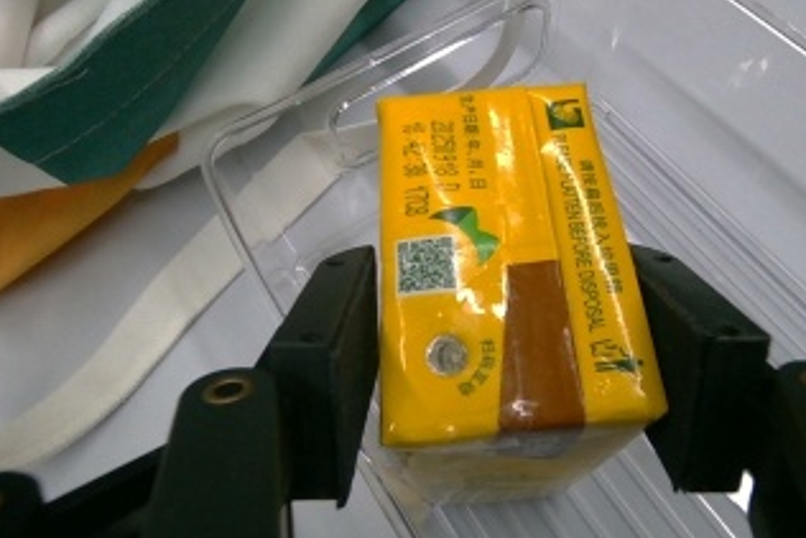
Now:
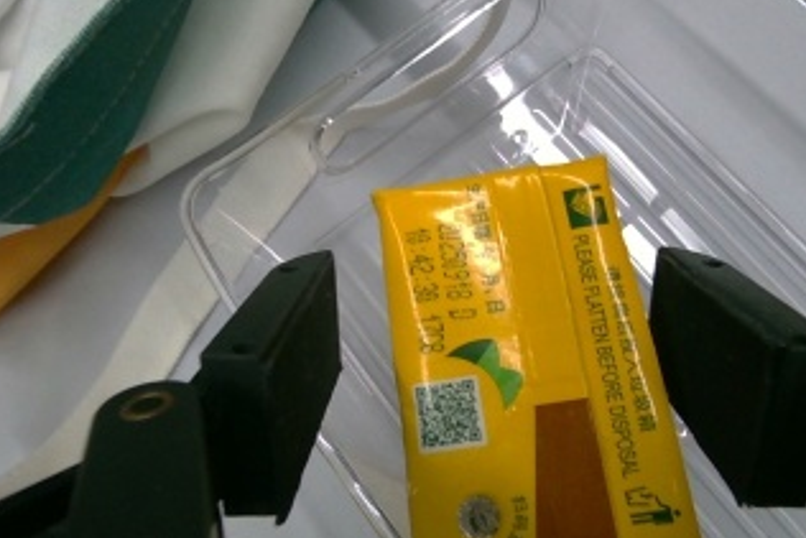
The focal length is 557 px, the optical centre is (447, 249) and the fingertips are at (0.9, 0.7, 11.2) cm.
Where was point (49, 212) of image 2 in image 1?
[80, 172]
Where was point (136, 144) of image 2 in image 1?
[167, 130]
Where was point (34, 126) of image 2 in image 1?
[88, 71]
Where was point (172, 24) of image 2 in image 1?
[220, 21]
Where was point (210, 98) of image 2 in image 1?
[242, 93]
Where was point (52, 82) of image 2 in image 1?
[111, 36]
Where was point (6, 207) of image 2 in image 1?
[46, 149]
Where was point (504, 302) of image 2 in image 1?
[486, 180]
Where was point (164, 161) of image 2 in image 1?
[191, 153]
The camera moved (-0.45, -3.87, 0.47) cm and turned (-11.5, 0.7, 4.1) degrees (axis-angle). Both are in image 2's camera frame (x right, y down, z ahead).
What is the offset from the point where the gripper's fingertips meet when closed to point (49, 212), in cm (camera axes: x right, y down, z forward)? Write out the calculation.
Match in image 1: (80, 172)
Lens distortion: small
Without the rotation = (80, 172) rotated by (11.5, -0.7, -4.1) degrees = (44, 81)
Shift in y = 81 - 212 = -131 px
Pixels from centre = 81 - 249 = -168 px
Depth = (focal length * move down - pixels from centre * move ahead) / shift = (557 * (-3.87) - (-168) * 0.47) / (-131) = (-2155.59 - (-78.96)) / (-131) = -2076.63 / (-131) = 15.9 cm
Right of the camera = (x - centre x) * depth / focal length = (49 - 447) * 15.9 / 557 = -11.4 cm
Down from the camera = (y - centre y) * depth / focal length = (212 - 249) * 15.9 / 557 = -1.1 cm
Offset = (right, down, depth) - fingertips = (-11.4, -1.1, 15.9) - (0.9, 0.7, 11.2) = (-12.3, -1.8, 4.7) cm
Would closing now pinch that exact spot? no
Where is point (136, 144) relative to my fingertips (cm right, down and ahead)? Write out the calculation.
Match in image 1: (167, 130)
Lens distortion: small
Without the rotation = (167, 130) rotated by (11.5, -0.7, -4.1) degrees = (128, 28)
Shift in y = 28 - 144 = -116 px
Pixels from centre = 28 - 249 = -221 px
Depth = (focal length * move down - pixels from centre * move ahead) / shift = (557 * (-3.87) - (-221) * 0.47) / (-116) = (-2155.59 - (-103.87)) / (-116) = -2051.72 / (-116) = 17.7 cm
Right of the camera ~ -10.0 cm
Down from the camera ~ -3.4 cm
Offset = (right, down, depth) - fingertips = (-10.0, -3.4, 17.7) - (0.9, 0.7, 11.2) = (-10.9, -4.1, 6.5) cm
Would closing now pinch that exact spot? no
